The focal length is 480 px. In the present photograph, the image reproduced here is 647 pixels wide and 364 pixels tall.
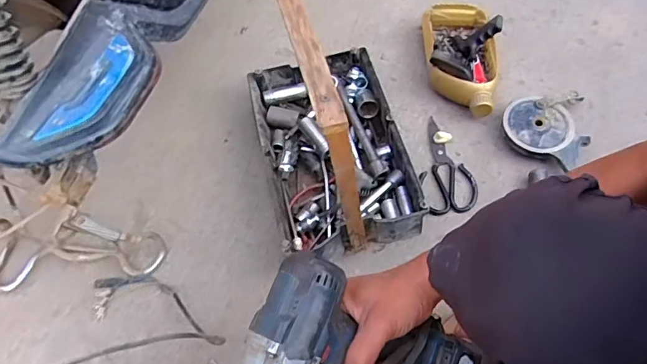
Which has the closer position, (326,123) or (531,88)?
(326,123)

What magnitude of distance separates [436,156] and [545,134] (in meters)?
0.19

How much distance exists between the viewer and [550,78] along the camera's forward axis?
82.2 cm

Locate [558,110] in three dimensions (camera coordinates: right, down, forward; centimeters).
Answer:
(40.7, -12.3, 76.2)

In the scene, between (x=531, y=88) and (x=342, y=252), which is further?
(x=531, y=88)

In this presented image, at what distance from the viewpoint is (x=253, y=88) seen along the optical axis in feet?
2.83

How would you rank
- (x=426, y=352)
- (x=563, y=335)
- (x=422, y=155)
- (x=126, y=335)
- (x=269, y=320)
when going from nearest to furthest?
(x=563, y=335) → (x=269, y=320) → (x=426, y=352) → (x=126, y=335) → (x=422, y=155)

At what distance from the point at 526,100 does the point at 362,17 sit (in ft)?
1.30

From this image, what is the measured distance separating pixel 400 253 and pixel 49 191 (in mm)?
454

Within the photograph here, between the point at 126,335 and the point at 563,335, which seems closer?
the point at 563,335

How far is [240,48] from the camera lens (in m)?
0.96

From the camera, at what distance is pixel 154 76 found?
23.13 inches

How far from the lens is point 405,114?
85.4cm

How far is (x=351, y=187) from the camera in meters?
0.58

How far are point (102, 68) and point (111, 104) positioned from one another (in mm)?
63

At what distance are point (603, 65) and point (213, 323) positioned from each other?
796 millimetres

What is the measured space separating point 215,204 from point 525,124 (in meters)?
0.54

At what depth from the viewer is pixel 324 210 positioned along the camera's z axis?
0.76m

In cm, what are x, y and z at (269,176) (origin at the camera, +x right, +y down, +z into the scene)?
(-7.9, -1.0, 77.0)

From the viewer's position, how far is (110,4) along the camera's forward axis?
0.61m

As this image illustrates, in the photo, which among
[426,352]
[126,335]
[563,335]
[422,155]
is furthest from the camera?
[422,155]

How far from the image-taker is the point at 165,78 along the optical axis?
0.95 metres

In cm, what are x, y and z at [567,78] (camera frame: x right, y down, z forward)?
(45.2, -19.1, 81.1)
